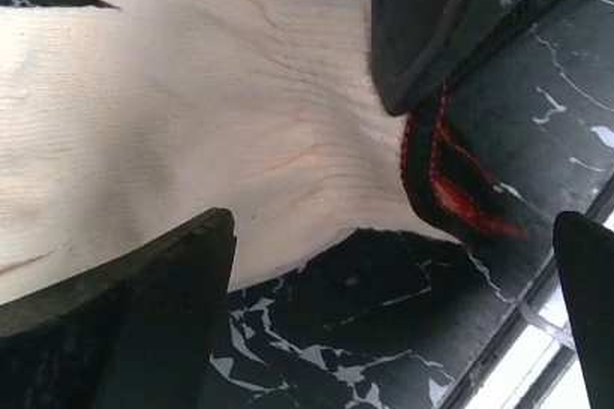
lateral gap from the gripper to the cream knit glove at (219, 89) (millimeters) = left by 56
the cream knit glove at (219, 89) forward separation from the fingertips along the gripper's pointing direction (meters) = 0.052
